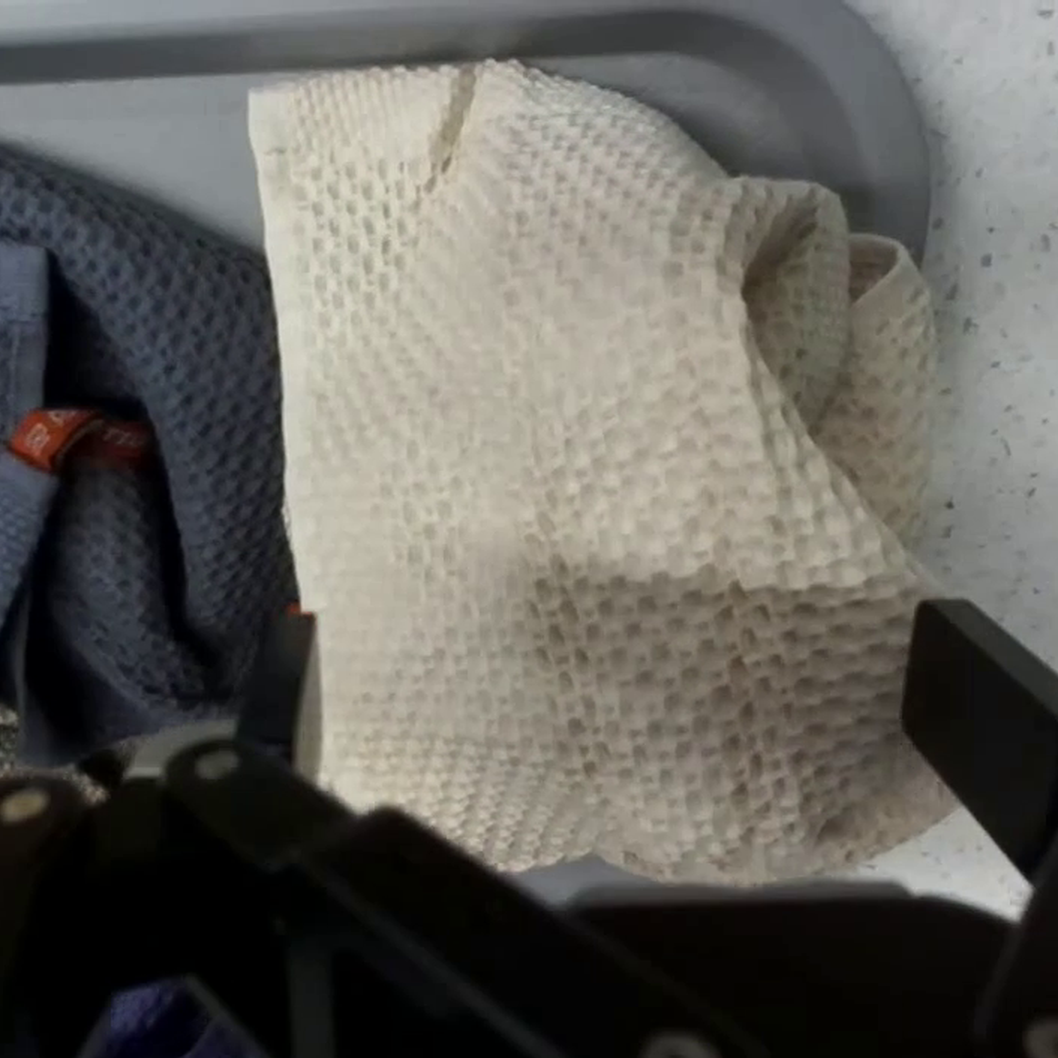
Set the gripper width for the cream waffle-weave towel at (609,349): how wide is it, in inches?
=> approximately 5.2 inches
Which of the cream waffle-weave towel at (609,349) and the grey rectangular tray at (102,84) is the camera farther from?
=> the grey rectangular tray
